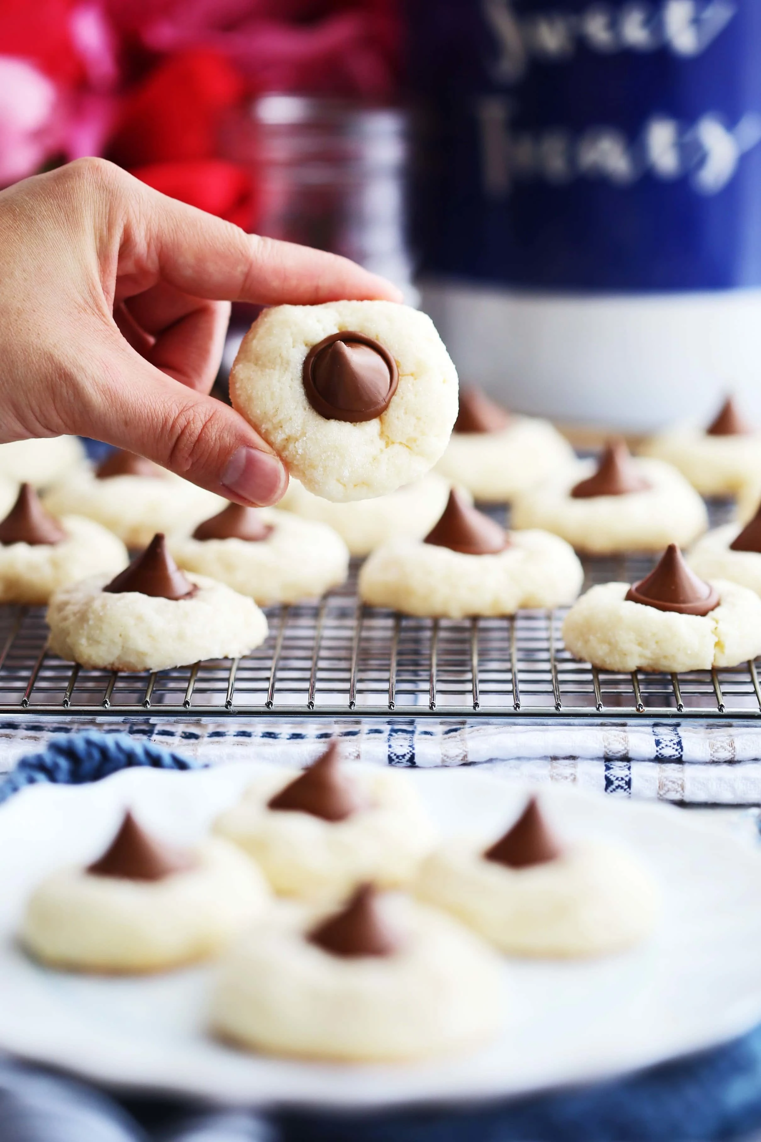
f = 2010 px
| the chocolate kiss candy @ (140, 855) major axis length | 2.1 cm |
